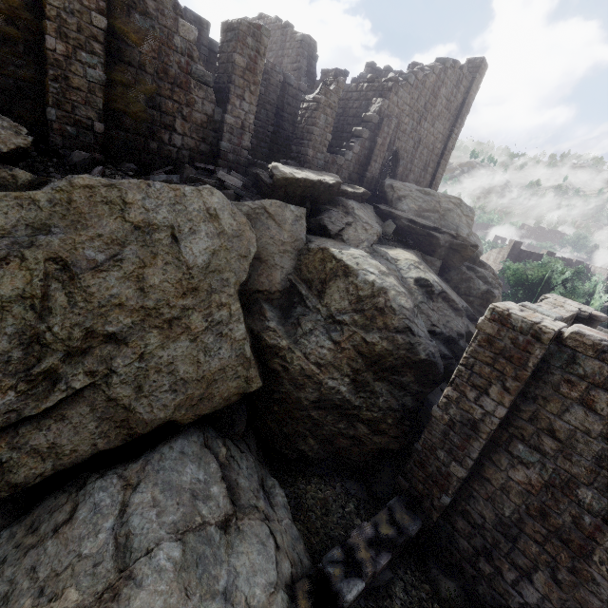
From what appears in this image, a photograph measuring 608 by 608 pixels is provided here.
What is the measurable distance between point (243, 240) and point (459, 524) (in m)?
9.66

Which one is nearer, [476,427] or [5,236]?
[5,236]

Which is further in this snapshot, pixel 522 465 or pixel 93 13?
pixel 93 13

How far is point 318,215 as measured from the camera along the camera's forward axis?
42.8 ft

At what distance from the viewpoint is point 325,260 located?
9.85 metres

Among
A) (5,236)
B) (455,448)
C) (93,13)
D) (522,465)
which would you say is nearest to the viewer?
(5,236)

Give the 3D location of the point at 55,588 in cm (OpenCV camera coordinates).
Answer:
(-397, 455, 486)

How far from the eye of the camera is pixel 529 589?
6898mm

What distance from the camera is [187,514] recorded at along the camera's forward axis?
6.21m

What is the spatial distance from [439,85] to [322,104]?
38.0ft

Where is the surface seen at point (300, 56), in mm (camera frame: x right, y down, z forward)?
(-245, -18202, 22359)

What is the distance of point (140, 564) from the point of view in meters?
5.18

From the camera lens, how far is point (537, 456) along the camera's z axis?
6680 mm

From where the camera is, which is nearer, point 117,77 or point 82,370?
point 82,370

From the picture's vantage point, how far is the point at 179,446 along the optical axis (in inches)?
296

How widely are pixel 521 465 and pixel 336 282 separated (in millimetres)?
6495

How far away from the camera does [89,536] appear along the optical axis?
18.1ft

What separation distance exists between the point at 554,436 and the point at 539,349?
6.31 feet

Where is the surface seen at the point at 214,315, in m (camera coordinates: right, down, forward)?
(-2.38, 0.31, 8.05)

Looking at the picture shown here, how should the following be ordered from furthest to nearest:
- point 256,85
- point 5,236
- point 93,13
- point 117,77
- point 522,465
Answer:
point 256,85 → point 117,77 → point 93,13 → point 522,465 → point 5,236

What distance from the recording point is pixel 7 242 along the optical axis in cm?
605

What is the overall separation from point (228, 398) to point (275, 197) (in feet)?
23.8

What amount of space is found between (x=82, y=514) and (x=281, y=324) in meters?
6.16
